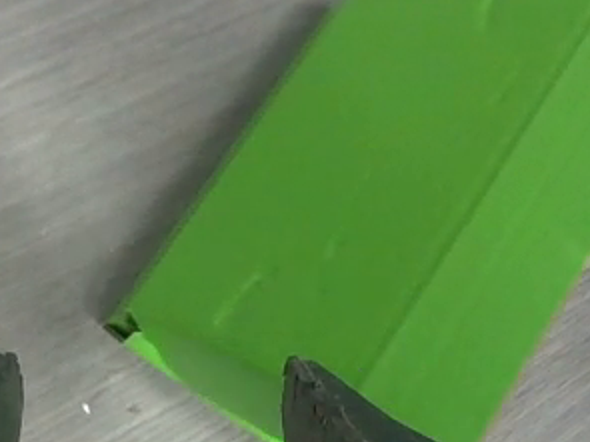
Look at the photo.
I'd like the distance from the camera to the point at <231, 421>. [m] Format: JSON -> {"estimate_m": 0.248}
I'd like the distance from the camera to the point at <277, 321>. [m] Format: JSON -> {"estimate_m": 0.178}
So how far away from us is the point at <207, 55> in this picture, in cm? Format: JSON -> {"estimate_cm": 24.2}
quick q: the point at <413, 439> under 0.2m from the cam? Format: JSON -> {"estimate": true}
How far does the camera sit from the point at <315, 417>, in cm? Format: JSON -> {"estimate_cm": 12.3}
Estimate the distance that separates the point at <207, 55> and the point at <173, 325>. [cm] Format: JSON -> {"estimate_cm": 8.9}
